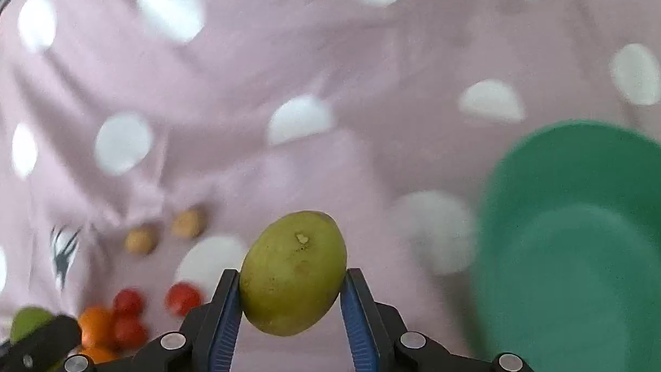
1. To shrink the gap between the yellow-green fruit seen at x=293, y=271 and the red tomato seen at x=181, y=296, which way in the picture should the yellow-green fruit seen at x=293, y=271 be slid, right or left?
left
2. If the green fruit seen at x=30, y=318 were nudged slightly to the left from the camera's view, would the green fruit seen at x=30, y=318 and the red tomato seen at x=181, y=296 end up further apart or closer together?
further apart
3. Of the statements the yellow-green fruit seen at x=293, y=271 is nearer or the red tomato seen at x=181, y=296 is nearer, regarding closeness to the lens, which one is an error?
the red tomato is nearer
